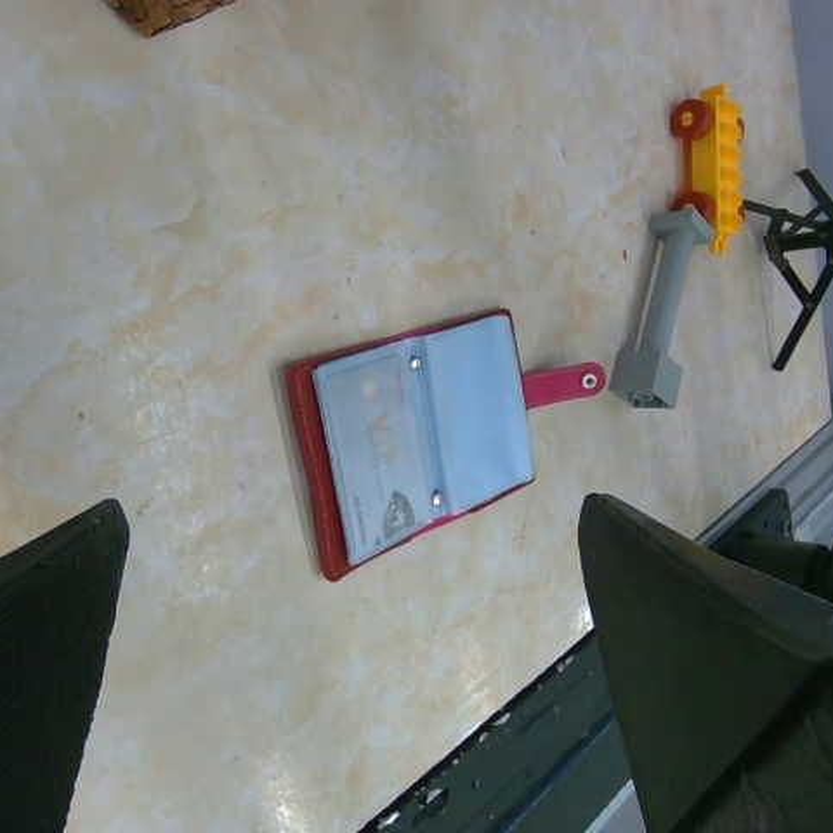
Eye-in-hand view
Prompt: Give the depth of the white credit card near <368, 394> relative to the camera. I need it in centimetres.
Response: I'd say 35.9 cm.

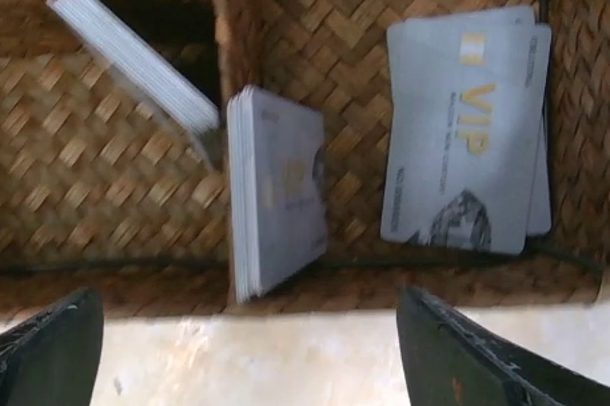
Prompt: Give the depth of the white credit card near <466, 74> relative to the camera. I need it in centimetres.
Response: I'd say 21.4 cm.

